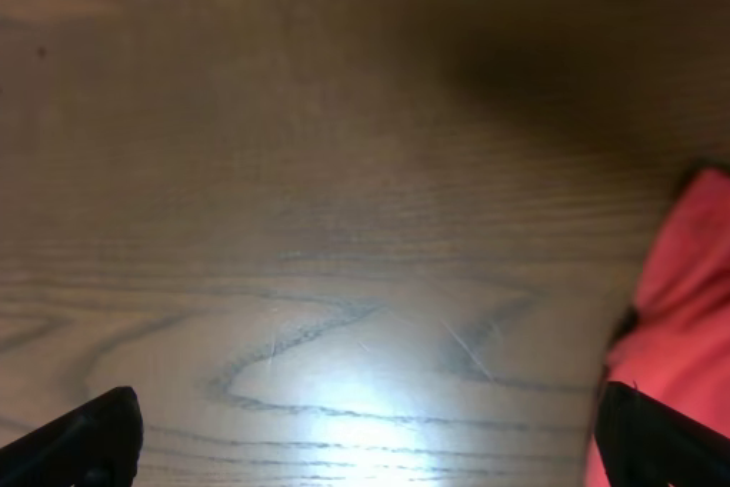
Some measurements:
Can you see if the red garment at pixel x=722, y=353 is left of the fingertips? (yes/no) No.
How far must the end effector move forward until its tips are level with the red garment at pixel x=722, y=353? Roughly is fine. About 4 inches.
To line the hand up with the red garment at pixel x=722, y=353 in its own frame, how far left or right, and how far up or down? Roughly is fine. 6 inches right, 2 inches down.
